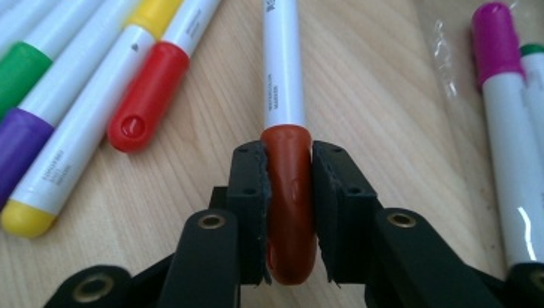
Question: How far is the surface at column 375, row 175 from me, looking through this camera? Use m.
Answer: About 0.13 m

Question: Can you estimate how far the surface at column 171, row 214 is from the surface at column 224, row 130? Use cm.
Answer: About 4 cm

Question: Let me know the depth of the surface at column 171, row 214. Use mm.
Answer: About 120 mm

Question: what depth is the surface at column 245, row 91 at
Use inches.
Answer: About 6 in

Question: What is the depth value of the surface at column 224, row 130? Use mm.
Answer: About 136 mm

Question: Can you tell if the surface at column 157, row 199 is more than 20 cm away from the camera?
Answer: No

